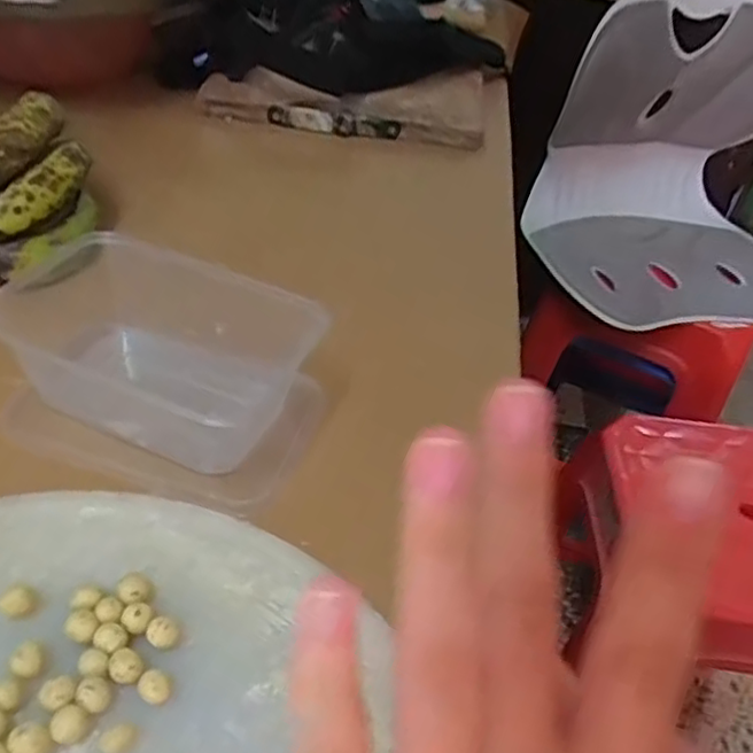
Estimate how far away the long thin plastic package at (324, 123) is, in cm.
73.6
